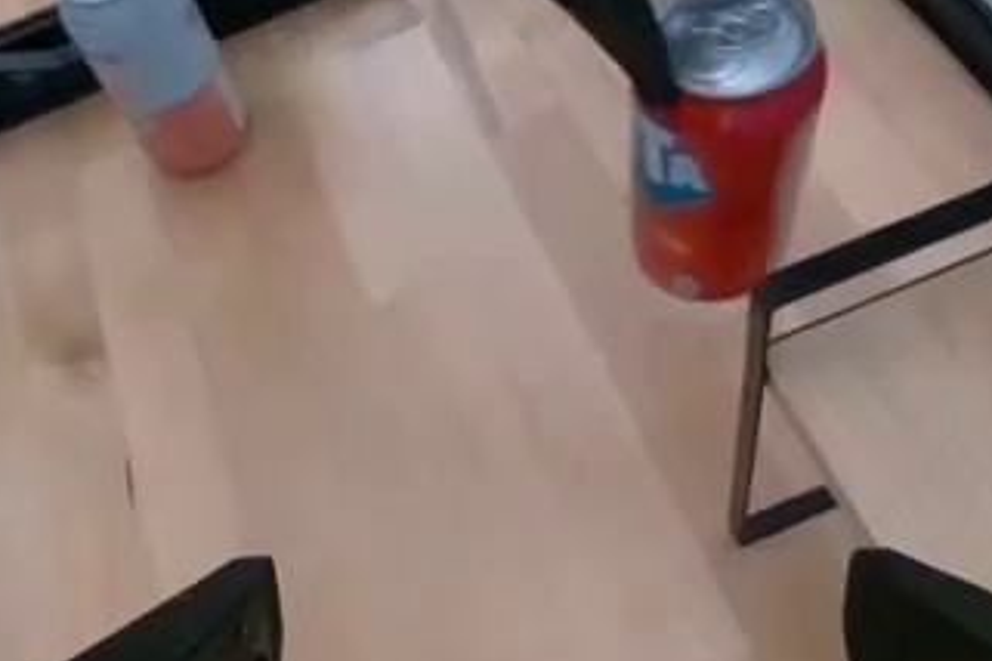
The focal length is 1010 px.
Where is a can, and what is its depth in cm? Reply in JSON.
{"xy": [727, 140], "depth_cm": 32.4}
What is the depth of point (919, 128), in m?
0.507
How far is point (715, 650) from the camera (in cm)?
41.0
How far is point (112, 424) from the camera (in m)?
0.520
